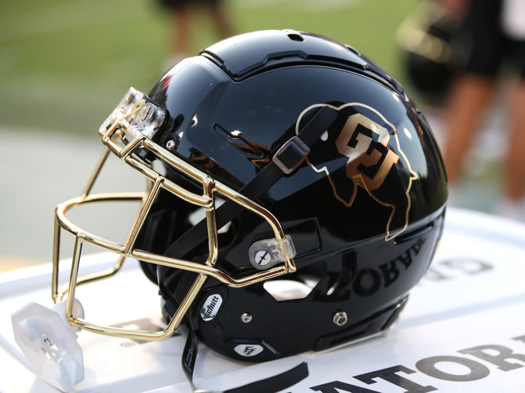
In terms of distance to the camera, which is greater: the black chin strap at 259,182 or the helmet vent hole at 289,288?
helmet vent hole
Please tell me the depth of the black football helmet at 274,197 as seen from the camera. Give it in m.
0.816
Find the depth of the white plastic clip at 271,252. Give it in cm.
81.9
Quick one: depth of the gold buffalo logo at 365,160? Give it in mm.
837
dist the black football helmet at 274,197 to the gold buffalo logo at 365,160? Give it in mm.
89
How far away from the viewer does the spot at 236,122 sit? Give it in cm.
82.2
